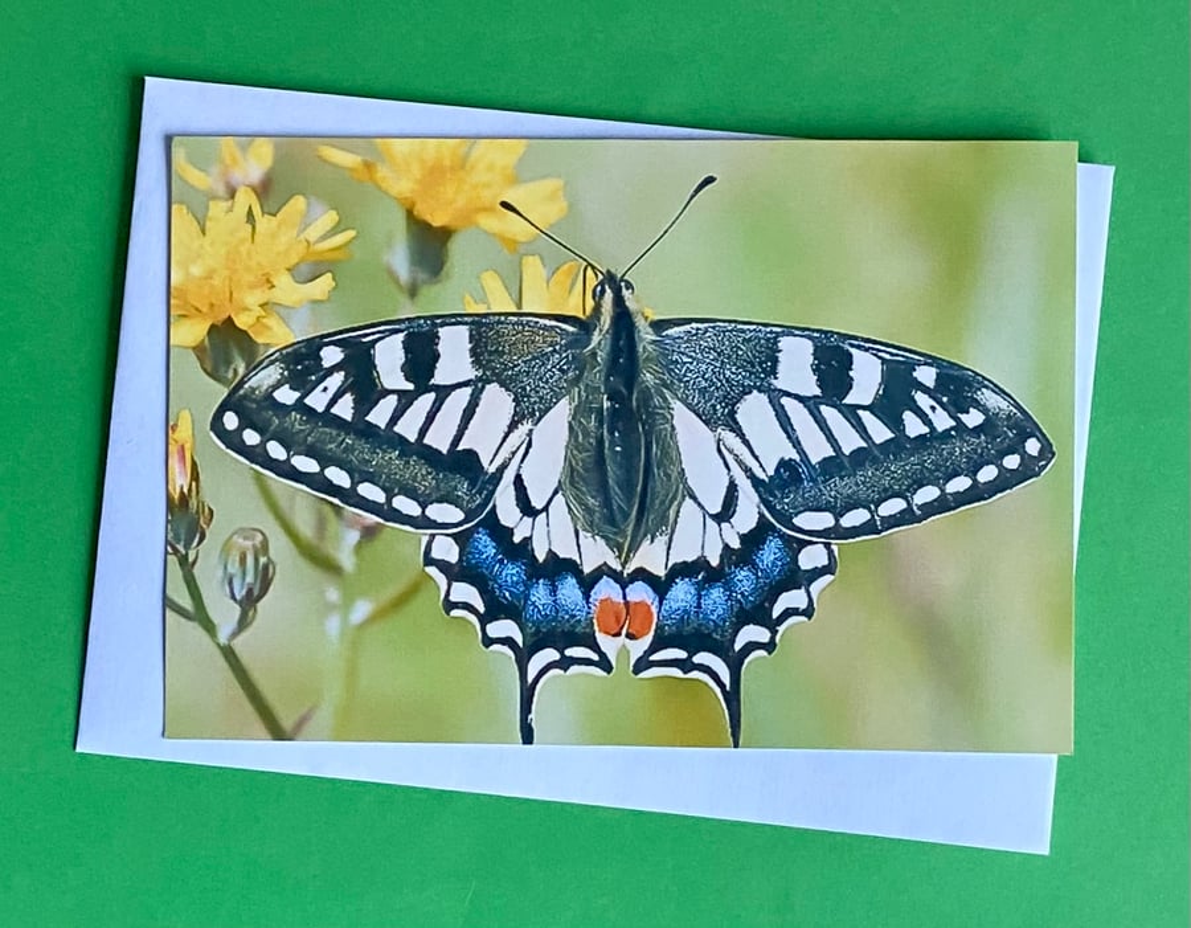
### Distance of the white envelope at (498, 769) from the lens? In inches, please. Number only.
11.8

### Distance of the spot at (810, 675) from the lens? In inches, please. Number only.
11.8

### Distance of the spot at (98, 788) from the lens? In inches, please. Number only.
11.9

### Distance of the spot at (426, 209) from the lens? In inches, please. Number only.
11.8

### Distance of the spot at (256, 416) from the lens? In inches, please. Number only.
11.8

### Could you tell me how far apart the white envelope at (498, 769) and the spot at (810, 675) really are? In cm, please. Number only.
5.4

